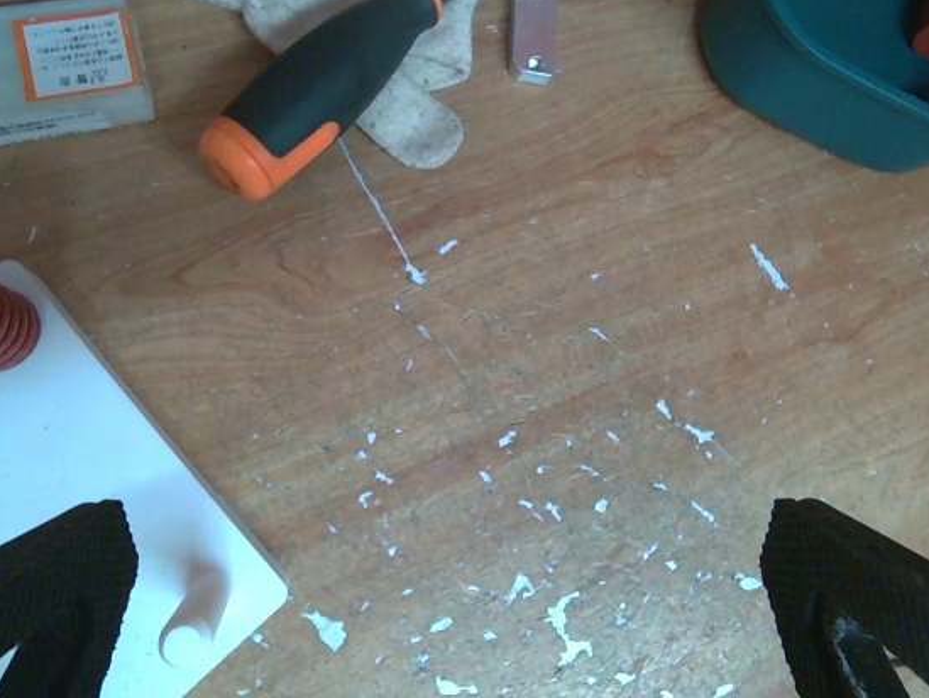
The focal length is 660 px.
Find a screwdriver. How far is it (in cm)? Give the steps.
Pixel: (329, 72)
Endpoints: (339, 12), (395, 71)
Size in the image = √((395 − 339)² + (71 − 12)²) = 81 px
Physical size ≈ 3.1 cm
Distance from the camera = focal length × physical size ÷ size in the image = 660 × 3.1 ÷ 81 = 25.3 cm
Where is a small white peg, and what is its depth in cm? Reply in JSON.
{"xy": [190, 622], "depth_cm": 17.5}
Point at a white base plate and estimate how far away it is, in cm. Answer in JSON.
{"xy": [41, 463], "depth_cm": 22.6}
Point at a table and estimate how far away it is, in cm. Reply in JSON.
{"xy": [564, 358], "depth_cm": 28.7}
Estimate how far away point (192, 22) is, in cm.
28.3
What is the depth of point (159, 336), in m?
0.256
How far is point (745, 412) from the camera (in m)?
0.299
